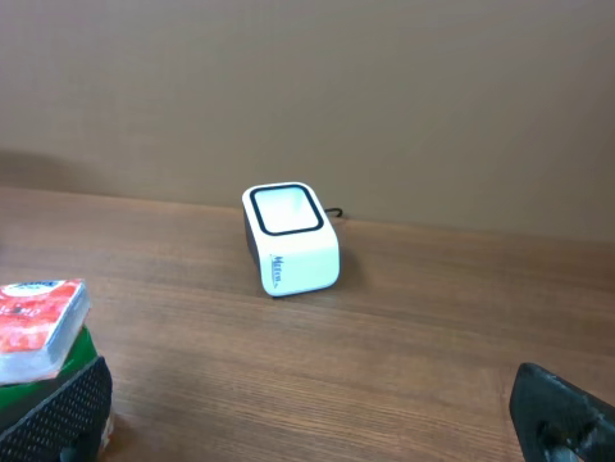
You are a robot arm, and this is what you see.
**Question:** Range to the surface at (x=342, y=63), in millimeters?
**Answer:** The depth is 545 millimeters.

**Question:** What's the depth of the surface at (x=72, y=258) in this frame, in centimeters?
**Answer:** 52.5 centimeters or so.

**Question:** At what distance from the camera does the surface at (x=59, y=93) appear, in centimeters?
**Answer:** Around 66.4 centimeters.

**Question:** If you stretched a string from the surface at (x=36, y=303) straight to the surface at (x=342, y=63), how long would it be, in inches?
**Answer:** They're about 17.6 inches apart.

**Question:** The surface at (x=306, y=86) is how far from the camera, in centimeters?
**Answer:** 57.0 centimeters, roughly.

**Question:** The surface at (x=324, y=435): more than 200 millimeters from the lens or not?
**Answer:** Yes.

